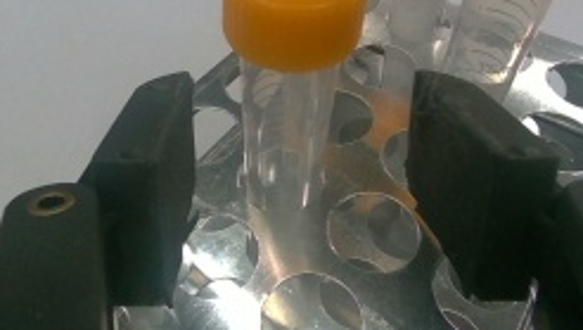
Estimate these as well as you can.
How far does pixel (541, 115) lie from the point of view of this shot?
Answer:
Approximately 13 centimeters.
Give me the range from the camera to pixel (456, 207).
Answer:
Close to 8 centimeters.
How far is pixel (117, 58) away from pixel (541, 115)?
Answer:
approx 20 centimeters
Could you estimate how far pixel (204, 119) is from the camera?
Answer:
Its depth is about 13 centimeters.
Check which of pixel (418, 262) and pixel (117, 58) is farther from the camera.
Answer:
Pixel (117, 58) is more distant.
